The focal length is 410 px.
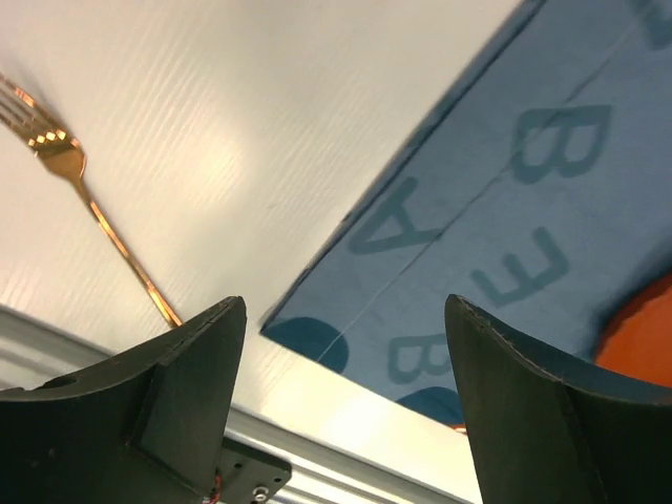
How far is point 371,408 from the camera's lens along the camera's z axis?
339 mm

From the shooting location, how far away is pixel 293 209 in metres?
0.247

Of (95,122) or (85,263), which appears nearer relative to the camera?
(95,122)

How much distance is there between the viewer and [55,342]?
282 mm

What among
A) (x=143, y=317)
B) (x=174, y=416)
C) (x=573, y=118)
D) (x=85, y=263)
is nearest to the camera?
(x=174, y=416)

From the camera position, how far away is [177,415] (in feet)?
0.298

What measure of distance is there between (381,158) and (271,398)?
208 millimetres

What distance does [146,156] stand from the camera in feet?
0.741

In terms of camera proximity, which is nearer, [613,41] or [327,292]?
[613,41]

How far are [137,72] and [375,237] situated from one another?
0.518ft

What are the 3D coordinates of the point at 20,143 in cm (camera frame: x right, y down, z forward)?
(-17.2, -5.9, 21.7)

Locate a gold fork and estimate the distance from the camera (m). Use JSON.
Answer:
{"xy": [62, 149], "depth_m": 0.219}

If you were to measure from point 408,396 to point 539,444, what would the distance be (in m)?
0.267

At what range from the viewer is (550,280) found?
0.283 m

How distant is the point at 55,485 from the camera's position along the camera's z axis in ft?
0.190

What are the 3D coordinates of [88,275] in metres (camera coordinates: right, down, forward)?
(-0.161, 0.015, 0.259)

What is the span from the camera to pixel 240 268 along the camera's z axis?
10.41 inches

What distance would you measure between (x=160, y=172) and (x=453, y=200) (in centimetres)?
17.2
